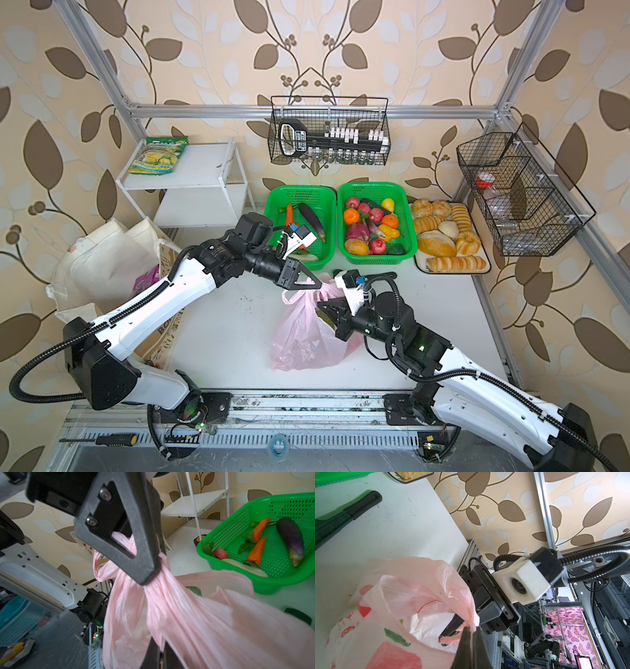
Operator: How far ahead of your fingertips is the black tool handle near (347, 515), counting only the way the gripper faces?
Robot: 22 centimetres
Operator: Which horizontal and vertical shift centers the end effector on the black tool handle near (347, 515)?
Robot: Left: 28 centimetres / up: 8 centimetres
